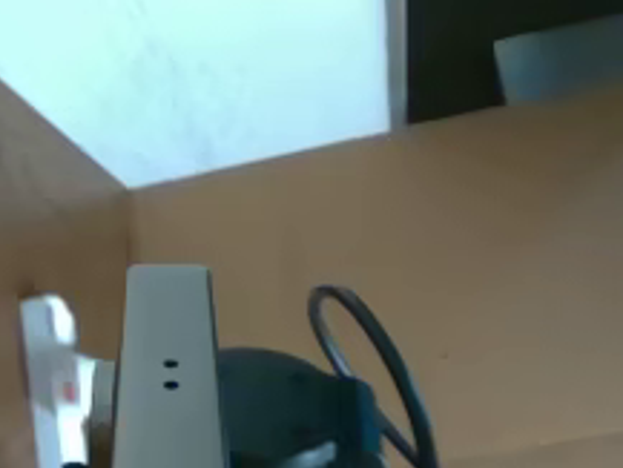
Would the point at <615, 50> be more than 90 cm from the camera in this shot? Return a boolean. true
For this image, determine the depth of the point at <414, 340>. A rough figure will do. 116 cm
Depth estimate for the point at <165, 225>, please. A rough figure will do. 123 cm
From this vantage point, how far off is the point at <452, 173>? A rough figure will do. 119 cm
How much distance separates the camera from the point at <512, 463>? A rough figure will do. 112 cm
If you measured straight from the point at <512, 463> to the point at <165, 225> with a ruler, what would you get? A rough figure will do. 52 cm
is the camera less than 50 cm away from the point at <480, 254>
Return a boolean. false
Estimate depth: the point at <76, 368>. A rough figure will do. 76 cm
